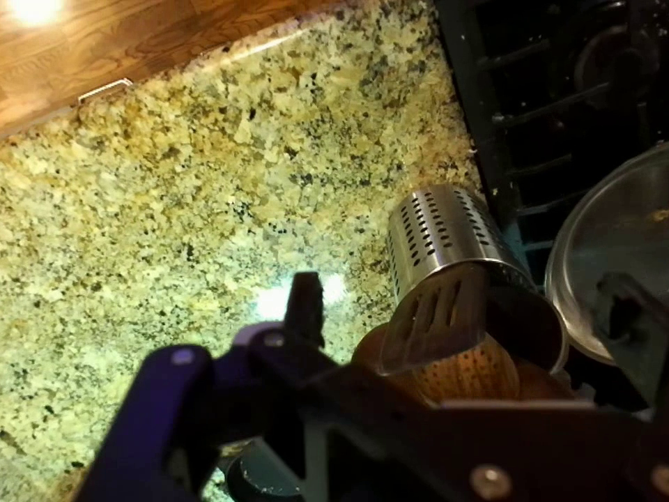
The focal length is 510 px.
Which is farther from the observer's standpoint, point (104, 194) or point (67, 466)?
point (67, 466)

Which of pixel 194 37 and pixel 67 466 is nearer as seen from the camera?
pixel 67 466

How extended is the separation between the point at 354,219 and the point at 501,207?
0.165 metres

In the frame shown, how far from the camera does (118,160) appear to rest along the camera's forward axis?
0.565 m

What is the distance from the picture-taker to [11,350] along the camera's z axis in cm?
68.7

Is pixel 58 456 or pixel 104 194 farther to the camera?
pixel 58 456

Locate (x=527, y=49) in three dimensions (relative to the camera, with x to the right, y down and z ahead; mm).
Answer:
(183, -192, 476)

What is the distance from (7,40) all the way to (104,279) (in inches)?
44.56

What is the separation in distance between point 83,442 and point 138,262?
1.048 feet

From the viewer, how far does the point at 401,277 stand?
1.473 ft

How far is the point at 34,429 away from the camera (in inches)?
29.41

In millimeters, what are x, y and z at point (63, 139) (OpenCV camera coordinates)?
(-284, -118, 557)

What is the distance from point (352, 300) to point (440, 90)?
0.269 metres

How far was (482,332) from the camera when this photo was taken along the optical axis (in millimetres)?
295

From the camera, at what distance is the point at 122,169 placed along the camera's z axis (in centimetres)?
57.0

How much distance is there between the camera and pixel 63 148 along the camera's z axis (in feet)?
1.844

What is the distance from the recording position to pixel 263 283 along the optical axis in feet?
2.064

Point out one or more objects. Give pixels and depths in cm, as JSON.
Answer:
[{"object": "holder", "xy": [440, 223], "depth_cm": 47.2}]
